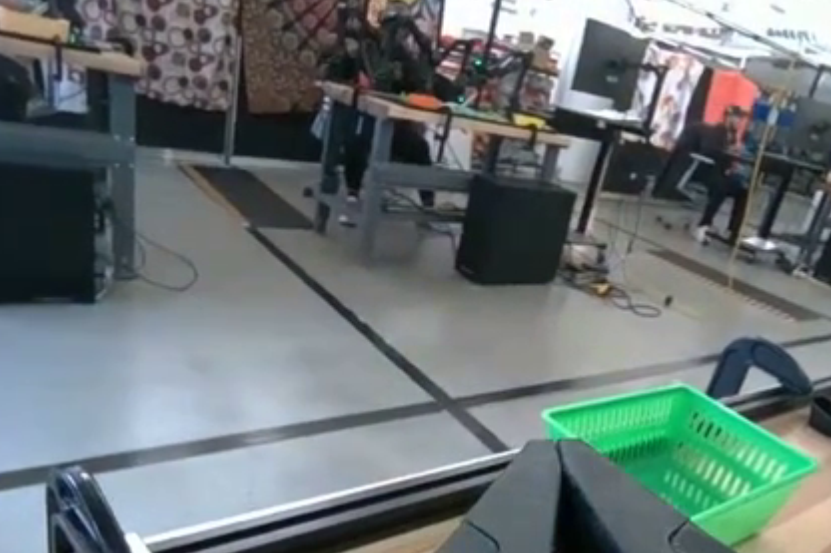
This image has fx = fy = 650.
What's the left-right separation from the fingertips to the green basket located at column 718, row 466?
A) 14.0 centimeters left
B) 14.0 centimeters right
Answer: B) 14.0 centimeters right
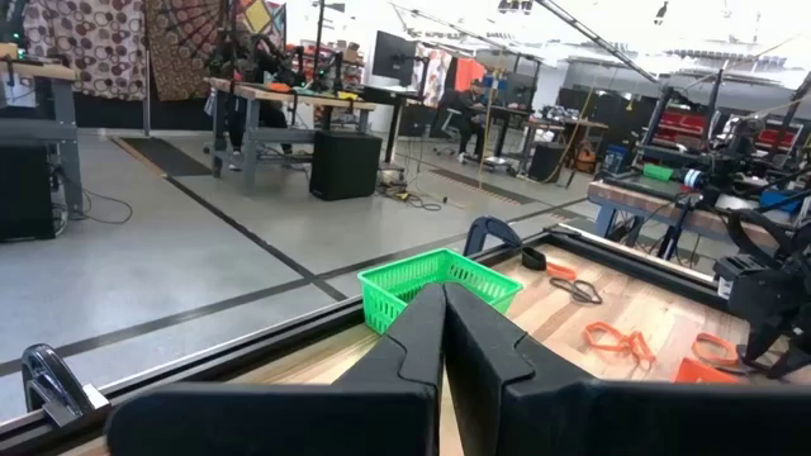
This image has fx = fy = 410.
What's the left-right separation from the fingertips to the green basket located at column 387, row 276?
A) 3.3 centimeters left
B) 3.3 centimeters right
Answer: A) 3.3 centimeters left
